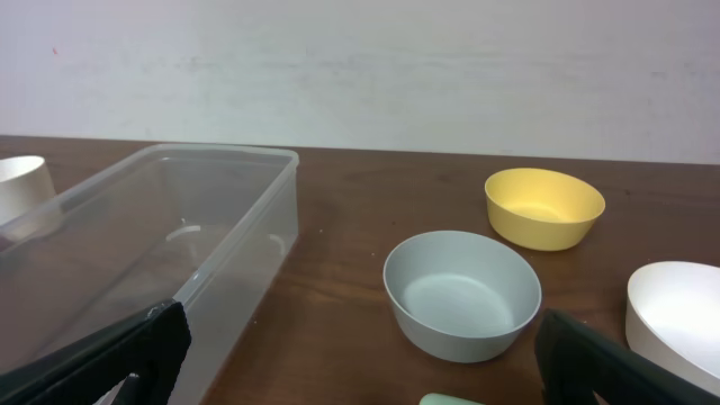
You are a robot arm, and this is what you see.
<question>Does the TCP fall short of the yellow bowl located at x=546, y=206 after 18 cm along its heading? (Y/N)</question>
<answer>Y</answer>
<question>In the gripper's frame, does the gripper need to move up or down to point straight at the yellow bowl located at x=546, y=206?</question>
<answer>down</answer>
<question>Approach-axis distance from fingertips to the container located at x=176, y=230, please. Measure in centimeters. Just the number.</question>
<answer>30.4</answer>
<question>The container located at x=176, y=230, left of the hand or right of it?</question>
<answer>left</answer>
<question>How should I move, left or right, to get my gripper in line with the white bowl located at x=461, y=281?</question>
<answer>right</answer>
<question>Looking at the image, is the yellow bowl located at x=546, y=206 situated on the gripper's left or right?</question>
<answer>right</answer>
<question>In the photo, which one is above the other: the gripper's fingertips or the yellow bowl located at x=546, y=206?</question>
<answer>the yellow bowl located at x=546, y=206</answer>
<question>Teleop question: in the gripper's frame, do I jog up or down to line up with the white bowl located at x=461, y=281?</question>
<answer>down</answer>
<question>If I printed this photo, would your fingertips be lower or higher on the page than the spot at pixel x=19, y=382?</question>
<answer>higher</answer>
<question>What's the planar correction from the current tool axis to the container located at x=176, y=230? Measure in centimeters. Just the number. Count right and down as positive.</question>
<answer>-21.6, 13.9</answer>
